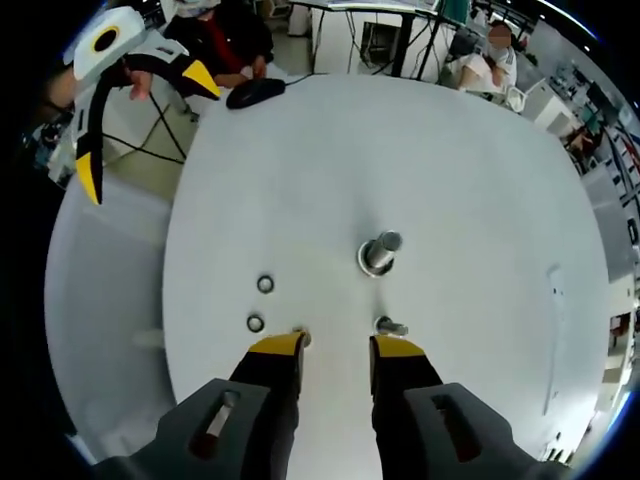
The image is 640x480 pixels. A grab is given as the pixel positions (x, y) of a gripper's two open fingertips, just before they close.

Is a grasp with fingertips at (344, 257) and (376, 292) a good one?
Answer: No

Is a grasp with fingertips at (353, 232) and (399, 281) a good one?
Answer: Yes

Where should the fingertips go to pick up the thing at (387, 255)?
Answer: [[362, 238], [396, 269]]

